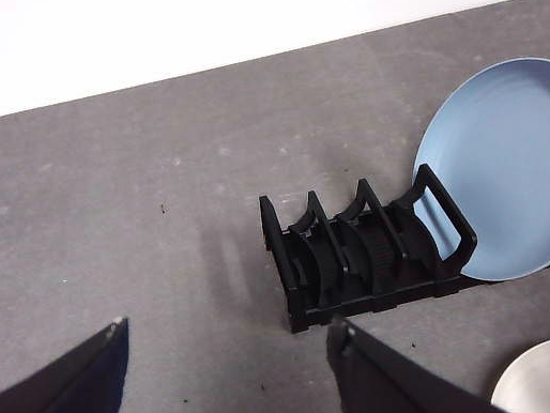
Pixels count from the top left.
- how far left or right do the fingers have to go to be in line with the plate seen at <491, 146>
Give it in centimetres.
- Right: 25.5 centimetres
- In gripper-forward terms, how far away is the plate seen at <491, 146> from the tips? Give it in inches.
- Roughly 14.3 inches
